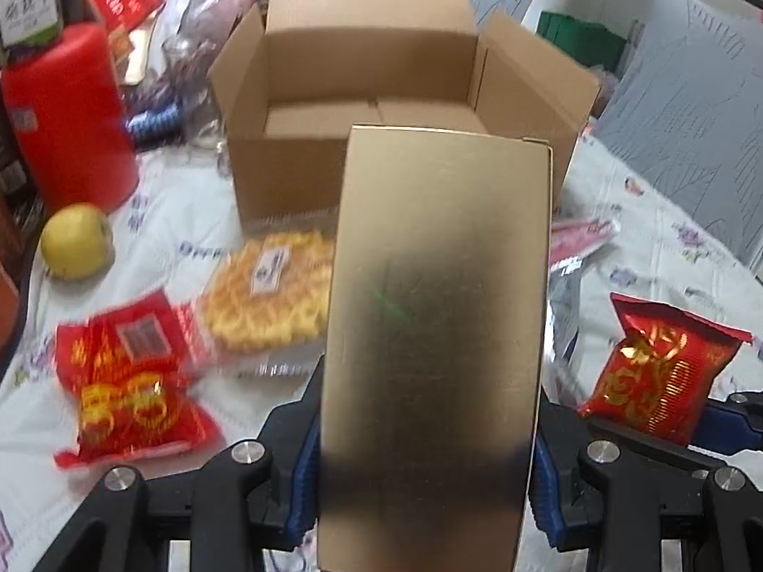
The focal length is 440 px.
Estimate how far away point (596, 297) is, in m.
0.295
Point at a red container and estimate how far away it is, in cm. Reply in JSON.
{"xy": [63, 103], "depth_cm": 22.9}
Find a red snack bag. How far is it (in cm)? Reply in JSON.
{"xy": [119, 361], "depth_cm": 19.5}
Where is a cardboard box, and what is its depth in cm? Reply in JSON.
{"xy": [443, 221], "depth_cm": 8.5}
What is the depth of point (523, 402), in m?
0.082
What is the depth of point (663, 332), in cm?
12.0
